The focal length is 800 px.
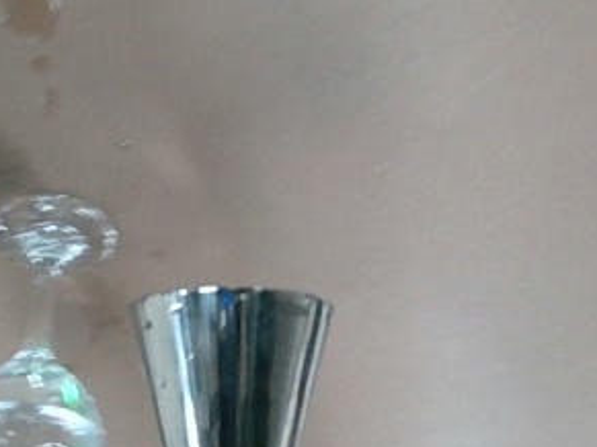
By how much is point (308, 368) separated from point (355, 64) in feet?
0.872

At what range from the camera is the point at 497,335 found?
580 millimetres

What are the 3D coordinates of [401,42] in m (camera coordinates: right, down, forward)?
(0.048, -0.085, 0.384)

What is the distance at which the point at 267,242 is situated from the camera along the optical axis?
0.487 meters

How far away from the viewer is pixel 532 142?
438mm

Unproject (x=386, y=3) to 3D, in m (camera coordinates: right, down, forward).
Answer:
(0.040, -0.099, 0.368)

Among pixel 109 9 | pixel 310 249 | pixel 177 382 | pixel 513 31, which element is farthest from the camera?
pixel 310 249

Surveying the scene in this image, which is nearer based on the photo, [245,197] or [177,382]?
[177,382]

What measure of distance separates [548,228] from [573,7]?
158 mm

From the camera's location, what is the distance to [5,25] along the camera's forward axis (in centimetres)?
36.2

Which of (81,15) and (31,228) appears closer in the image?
(81,15)

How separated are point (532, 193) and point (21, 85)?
0.287 metres

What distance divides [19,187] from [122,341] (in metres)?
0.161

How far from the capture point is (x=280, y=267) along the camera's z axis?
505mm

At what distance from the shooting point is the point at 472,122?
0.425 m

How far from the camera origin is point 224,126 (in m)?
0.415

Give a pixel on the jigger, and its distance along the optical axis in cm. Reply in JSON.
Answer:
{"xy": [226, 398], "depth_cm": 14.0}

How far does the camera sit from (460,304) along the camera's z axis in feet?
1.797
